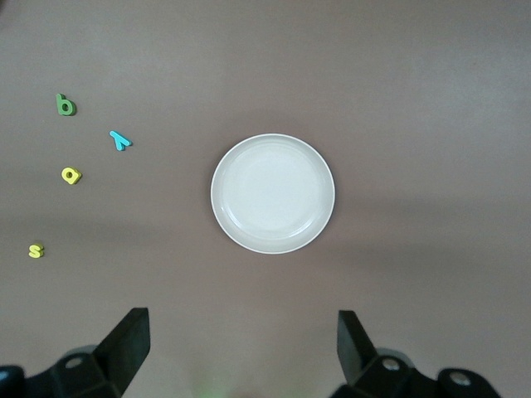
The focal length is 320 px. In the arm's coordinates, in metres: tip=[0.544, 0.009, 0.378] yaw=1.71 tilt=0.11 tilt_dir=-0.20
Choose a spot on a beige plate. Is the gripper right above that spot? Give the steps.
Beige plate: pixel (272, 192)
Where the gripper would land: (266, 186)
Gap right in the picture ~ 0.009 m
Gap up in the picture ~ -0.010 m
Picture right, in the arm's axes = (cos(yaw), sin(yaw)) = (cos(1.71), sin(1.71)) = (-0.139, 0.990)
Picture up, in the arm's axes = (-sin(yaw), cos(yaw)) = (-0.990, -0.139)
Move = gap right * picture right + gap up * picture up = 0.009 * (-0.139, 0.990) + (-0.010) * (-0.990, -0.139) = (0.009, 0.010) m
Goal = tip + move = (0.544, 0.009) + (0.009, 0.010) = (0.553, 0.019) m
Distance to move = sqrt(0.009**2 + 0.010**2) = 0.013 m
Lined up (within 0.02 m)? 0.013 < 0.02, so yes
